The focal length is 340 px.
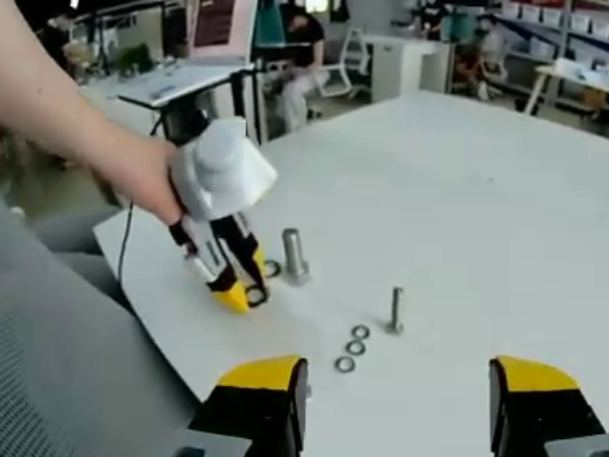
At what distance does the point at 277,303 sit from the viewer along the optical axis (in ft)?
1.249

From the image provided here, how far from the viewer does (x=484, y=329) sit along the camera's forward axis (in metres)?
0.308

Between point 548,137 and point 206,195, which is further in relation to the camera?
point 548,137

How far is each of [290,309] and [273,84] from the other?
94.70 inches

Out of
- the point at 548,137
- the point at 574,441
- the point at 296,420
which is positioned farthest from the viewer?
the point at 548,137

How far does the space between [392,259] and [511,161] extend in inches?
17.30

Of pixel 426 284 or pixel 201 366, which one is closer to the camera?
pixel 201 366

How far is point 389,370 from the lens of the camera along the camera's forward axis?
29.1 centimetres

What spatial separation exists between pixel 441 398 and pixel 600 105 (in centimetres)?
503.0

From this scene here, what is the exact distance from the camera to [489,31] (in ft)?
11.849

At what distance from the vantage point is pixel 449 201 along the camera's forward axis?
1.696ft

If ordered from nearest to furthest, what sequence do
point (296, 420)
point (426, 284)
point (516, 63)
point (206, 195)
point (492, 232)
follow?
point (296, 420), point (206, 195), point (426, 284), point (492, 232), point (516, 63)

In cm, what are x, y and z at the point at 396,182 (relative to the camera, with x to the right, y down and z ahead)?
(16.2, -8.2, 58.4)

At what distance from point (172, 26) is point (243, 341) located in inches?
246.44

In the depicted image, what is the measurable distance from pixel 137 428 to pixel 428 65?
4.323 m

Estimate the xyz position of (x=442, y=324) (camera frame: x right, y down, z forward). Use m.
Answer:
(0.140, 0.102, 0.324)

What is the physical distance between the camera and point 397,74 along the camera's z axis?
11.063ft

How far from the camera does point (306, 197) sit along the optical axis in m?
0.567

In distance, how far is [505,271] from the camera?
37.1 centimetres

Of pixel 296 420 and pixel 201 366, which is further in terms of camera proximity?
pixel 201 366

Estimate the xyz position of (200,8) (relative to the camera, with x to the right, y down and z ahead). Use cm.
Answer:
(-35.6, -63.6, 83.7)

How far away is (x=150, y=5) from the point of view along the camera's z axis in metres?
4.655
